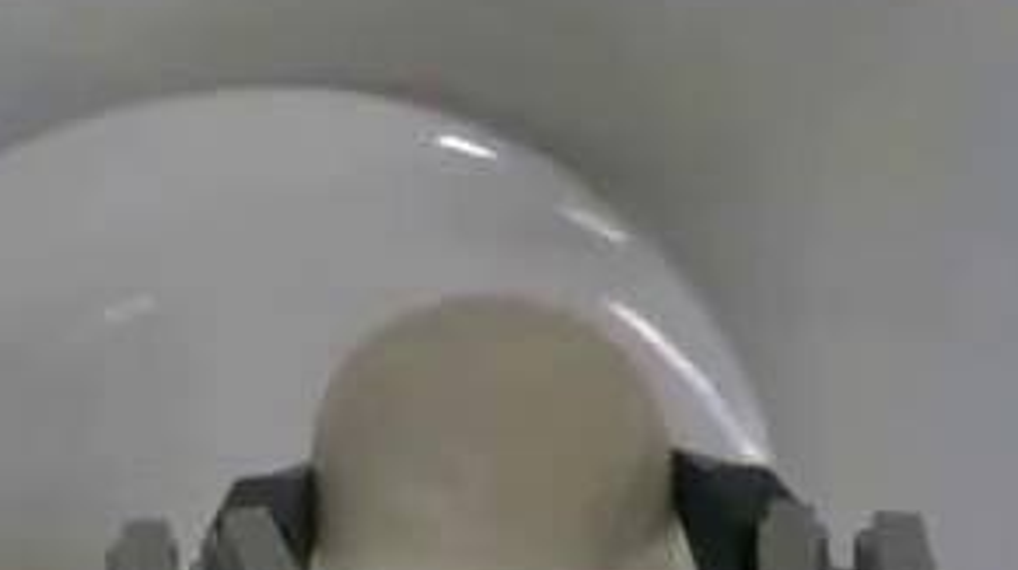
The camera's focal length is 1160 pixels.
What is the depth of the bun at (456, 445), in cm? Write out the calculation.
Real size ≈ 7.2 cm
Edge pixels: (314, 448), (670, 442)
Apparent size = √((670 − 314)² + (448 − 442)²) = 356 px
Distance from the camera = focal length × real size ÷ apparent size = 1160 × 7.2 ÷ 356 = 23.5 cm
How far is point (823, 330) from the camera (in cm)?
38.7
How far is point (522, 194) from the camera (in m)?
0.336
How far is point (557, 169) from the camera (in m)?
0.339
